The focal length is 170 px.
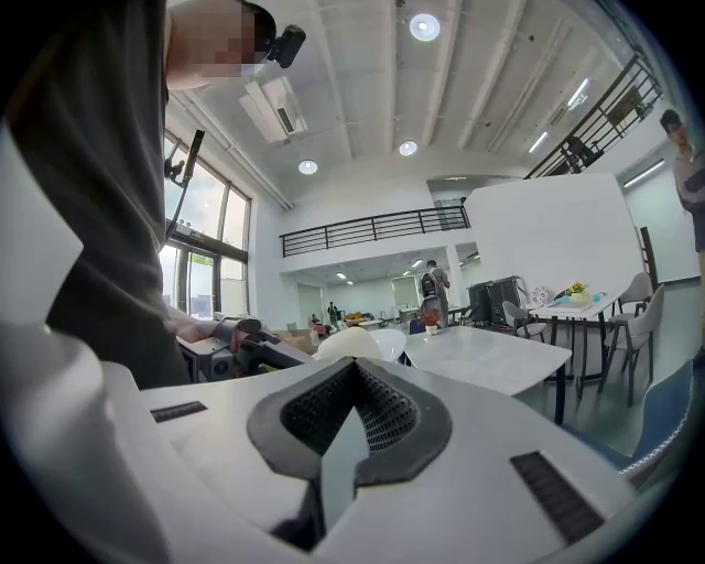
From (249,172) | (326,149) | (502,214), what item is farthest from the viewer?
(326,149)

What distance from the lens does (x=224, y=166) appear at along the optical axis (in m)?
2.86

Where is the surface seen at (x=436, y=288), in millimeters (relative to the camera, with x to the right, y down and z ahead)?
(1427, 198, 2715)

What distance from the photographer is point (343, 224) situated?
5065mm

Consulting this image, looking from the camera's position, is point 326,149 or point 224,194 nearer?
point 224,194

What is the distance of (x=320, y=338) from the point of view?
665.8cm

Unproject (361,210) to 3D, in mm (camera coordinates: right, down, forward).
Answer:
(232, -2087, 5069)

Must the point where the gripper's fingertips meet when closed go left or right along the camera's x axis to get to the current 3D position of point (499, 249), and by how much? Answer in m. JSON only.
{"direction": "right", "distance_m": 3.630}

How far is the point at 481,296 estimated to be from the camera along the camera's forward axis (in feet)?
11.24

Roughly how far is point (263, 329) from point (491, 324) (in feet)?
14.69

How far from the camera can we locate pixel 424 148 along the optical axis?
498.9cm

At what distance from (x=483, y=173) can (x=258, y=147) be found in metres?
7.56

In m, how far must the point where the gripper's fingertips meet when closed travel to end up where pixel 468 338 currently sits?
1.28

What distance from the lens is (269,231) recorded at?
15.286 ft

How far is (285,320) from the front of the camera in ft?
16.41

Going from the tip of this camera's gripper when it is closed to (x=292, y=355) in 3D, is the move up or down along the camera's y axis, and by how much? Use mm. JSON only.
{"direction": "down", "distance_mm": 46}

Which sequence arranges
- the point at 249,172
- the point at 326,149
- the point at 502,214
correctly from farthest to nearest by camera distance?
1. the point at 326,149
2. the point at 249,172
3. the point at 502,214

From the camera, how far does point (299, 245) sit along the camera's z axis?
17.148ft

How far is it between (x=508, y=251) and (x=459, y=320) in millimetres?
2031

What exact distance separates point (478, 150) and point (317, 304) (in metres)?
9.79

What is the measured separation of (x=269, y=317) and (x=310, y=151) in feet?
17.02

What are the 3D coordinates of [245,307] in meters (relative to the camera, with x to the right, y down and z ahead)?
(-2.774, 0.792, 3.746)

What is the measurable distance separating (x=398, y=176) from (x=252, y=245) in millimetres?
5005

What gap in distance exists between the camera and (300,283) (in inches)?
259.08

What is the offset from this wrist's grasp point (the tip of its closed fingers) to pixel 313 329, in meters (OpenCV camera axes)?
(-1.749, 2.222, 6.707)

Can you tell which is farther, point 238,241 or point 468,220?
point 468,220
